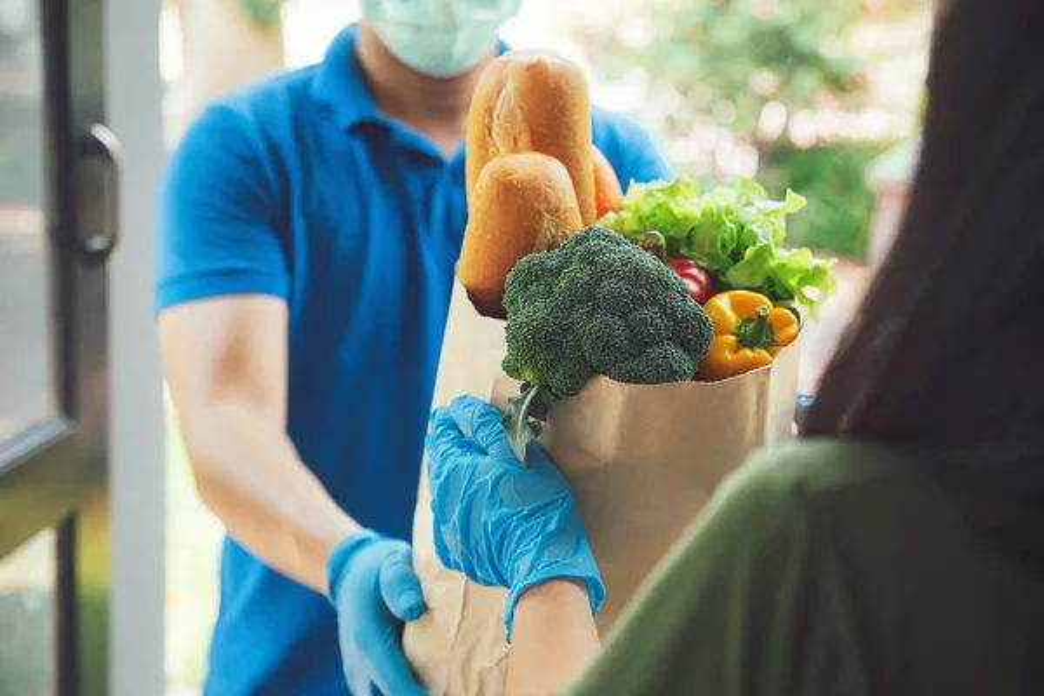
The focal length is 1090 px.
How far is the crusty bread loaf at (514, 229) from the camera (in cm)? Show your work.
Opposite edges: (562, 165), (459, 280)
Physical size: about 13.1 cm
Apparent size = sqrt((562 - 459)^2 + (280 - 165)^2) = 154 px
Distance = focal length * physical size / apparent size = 1090 * 13.1 / 154 = 92.7 cm
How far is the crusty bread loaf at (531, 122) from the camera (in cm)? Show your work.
Opposite edges: (582, 71), (583, 221)
Physical size: about 13.5 cm
Apparent size = sqrt((583 - 582)^2 + (221 - 71)^2) = 150 px
Distance = focal length * physical size / apparent size = 1090 * 13.5 / 150 = 98.1 cm
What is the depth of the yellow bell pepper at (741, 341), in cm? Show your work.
Opposite edges: (695, 378), (797, 314)
Physical size: about 9.8 cm
Apparent size = sqrt((797 - 695)^2 + (378 - 314)^2) = 120 px
Distance = focal length * physical size / apparent size = 1090 * 9.8 / 120 = 89.0 cm
